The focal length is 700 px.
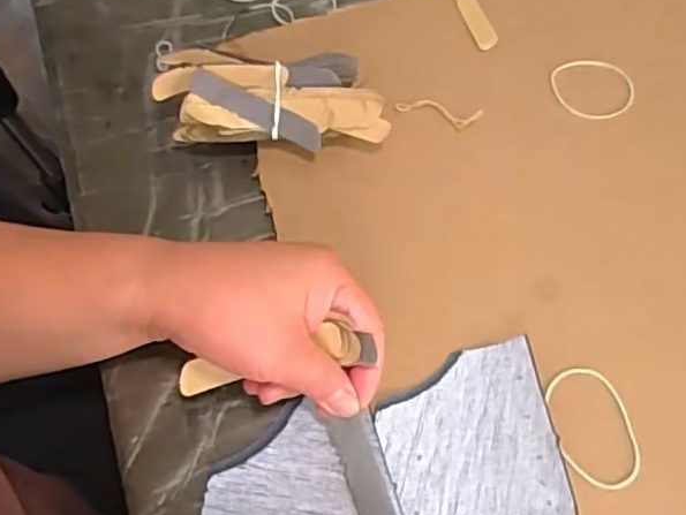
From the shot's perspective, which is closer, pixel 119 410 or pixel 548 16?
pixel 119 410

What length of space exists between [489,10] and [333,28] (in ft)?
0.39

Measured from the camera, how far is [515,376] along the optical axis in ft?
1.21

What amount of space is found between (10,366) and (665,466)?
1.084 ft

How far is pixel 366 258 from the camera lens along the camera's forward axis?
432 mm

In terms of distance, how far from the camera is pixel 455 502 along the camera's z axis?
1.132 ft

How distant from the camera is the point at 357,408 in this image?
0.35 meters

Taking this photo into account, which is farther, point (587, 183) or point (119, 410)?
point (587, 183)

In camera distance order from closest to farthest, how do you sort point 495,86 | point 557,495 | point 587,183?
point 557,495, point 587,183, point 495,86

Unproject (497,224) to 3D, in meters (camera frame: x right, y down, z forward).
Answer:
(0.095, -0.021, 0.426)

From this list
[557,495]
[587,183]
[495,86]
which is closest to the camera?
[557,495]

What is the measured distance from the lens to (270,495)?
36.0 centimetres

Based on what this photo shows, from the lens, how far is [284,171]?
0.46 metres

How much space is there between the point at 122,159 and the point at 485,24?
273mm

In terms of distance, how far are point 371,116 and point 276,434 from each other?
0.639ft

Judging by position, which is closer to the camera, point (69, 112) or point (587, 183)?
point (587, 183)

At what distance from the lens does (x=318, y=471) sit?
0.36 meters

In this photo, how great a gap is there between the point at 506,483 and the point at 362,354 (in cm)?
9.3

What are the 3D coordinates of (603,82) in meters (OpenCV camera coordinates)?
(0.182, -0.122, 0.475)

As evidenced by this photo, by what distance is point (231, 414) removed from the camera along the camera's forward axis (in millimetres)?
383

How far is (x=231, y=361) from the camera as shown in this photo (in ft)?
1.09

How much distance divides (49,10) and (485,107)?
345 millimetres

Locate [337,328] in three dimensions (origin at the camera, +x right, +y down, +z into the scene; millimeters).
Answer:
(-2, 35, 348)
